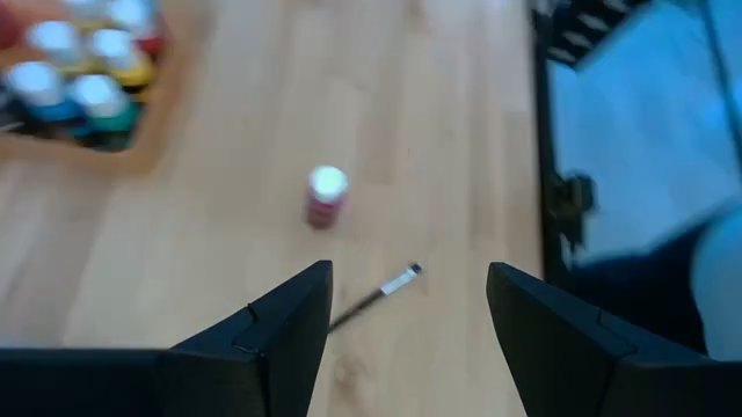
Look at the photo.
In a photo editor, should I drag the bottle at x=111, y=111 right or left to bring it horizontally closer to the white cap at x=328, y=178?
right

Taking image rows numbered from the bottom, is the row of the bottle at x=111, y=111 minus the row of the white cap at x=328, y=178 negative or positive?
positive

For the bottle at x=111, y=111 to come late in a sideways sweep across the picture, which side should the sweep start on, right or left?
right

